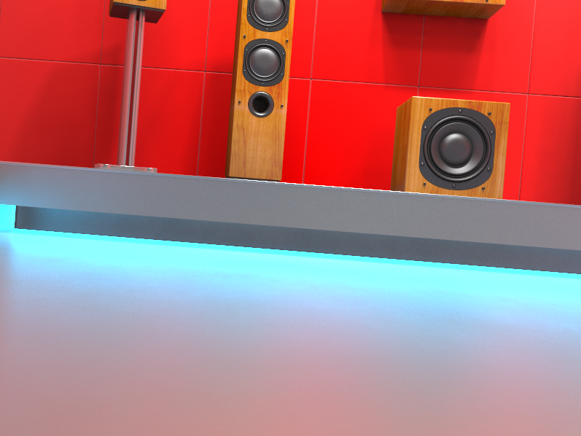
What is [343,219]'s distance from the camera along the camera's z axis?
225cm

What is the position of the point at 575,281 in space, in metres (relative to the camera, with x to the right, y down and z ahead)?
(0.94, 0.21, 2.18)

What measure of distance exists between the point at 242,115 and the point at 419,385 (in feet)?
5.79

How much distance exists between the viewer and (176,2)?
2988 mm

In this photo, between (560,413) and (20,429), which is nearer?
(20,429)

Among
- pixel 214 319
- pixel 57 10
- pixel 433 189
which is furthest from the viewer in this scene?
pixel 57 10

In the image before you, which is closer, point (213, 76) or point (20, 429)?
point (20, 429)

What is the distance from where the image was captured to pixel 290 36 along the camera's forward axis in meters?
2.47

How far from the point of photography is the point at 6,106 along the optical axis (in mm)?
3011

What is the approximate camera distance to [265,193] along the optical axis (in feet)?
7.35

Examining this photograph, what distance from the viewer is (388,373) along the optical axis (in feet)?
2.88

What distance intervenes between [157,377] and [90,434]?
0.19 m

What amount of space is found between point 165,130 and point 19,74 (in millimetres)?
751

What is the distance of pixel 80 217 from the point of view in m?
2.45

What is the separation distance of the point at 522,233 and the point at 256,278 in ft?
3.51

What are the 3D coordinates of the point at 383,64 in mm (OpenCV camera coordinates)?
(433, -713, 3003)

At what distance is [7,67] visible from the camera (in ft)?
9.85

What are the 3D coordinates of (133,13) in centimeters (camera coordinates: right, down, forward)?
(-61, -80, 249)

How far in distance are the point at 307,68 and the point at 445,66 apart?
636mm

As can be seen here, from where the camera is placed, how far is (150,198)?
224 centimetres

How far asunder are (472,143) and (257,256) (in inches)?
36.2

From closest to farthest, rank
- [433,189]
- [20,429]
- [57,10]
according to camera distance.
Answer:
[20,429]
[433,189]
[57,10]

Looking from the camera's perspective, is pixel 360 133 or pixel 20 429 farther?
pixel 360 133
